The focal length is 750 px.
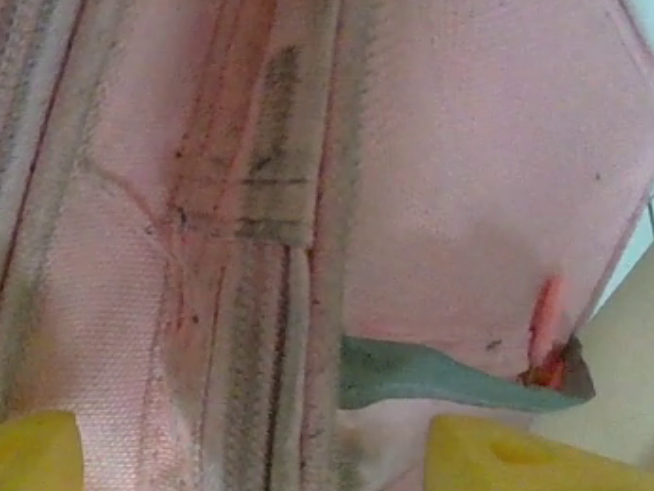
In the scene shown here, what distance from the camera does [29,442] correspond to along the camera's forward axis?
0.079 meters

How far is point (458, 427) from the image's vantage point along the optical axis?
89 mm

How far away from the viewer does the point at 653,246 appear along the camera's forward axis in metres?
0.747

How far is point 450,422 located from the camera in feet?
0.297

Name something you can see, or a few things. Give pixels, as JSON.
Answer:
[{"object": "backpack", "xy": [488, 95]}]

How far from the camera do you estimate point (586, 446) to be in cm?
72.5

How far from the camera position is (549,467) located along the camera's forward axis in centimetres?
8.1
